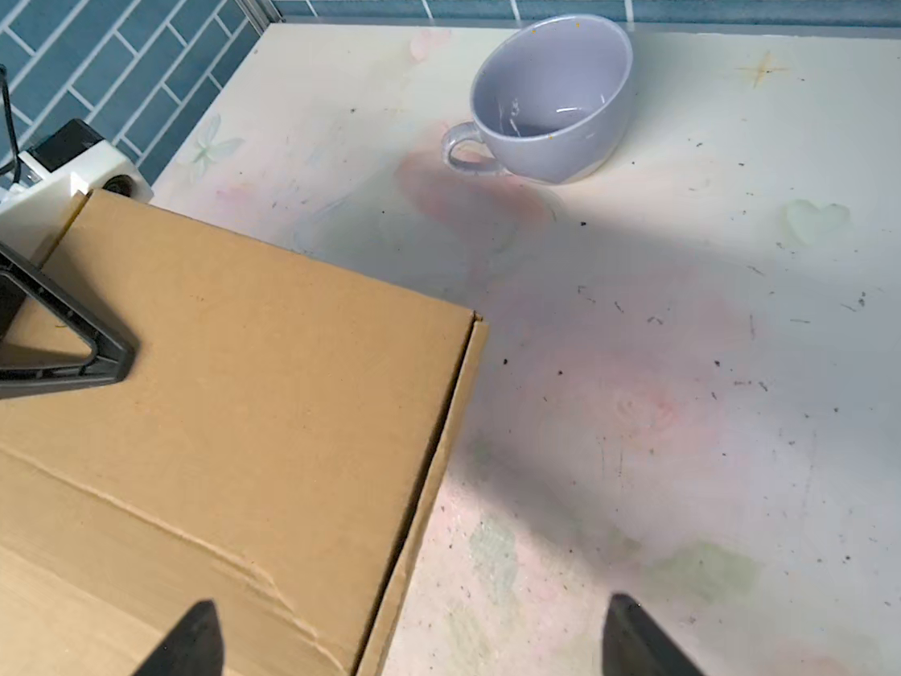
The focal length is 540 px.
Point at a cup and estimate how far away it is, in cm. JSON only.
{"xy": [553, 96], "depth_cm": 46.6}
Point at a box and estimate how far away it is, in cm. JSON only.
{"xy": [236, 479], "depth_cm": 20.2}
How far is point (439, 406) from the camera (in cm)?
20.5
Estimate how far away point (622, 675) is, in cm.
8.3
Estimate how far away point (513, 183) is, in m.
0.47
